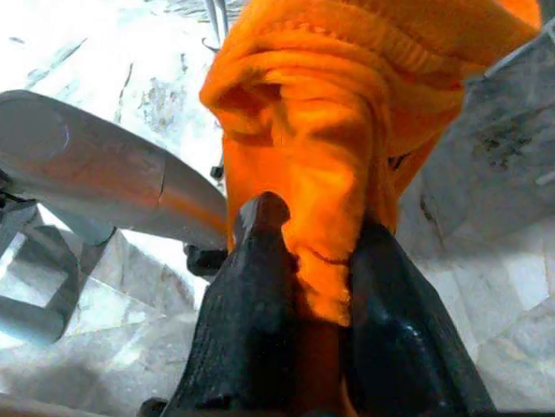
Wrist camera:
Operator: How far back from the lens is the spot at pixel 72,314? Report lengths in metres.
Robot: 0.854 m
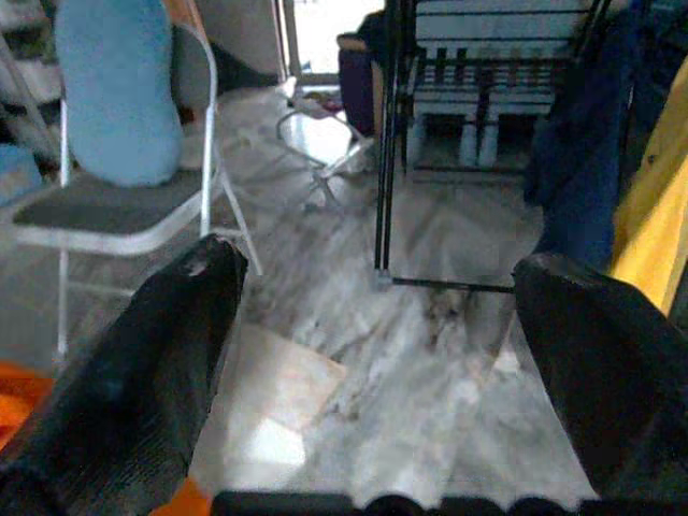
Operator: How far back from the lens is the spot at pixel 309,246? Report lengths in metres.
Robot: 1.439 m
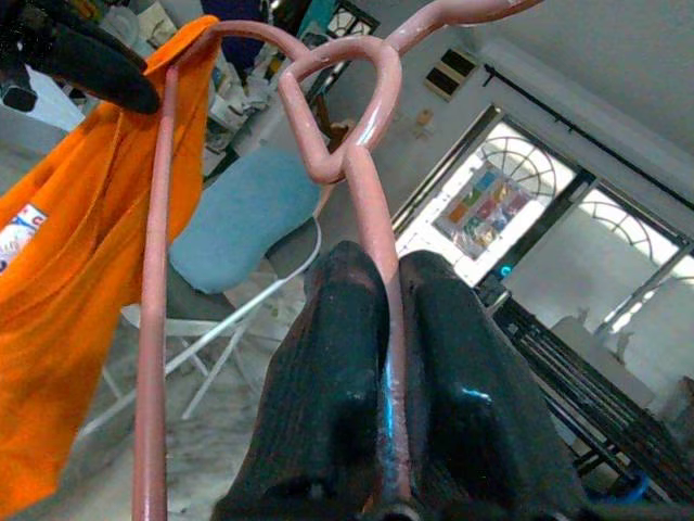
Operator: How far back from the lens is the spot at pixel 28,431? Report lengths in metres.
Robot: 0.326 m
